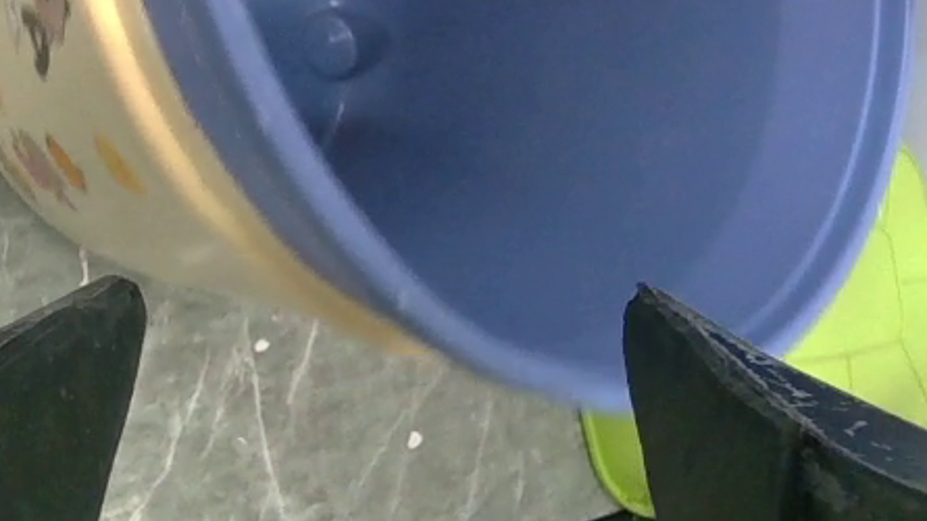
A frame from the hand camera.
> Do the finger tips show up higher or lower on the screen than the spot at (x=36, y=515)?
higher
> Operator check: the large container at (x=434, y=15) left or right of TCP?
right
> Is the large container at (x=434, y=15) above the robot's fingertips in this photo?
yes
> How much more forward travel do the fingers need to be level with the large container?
203 mm
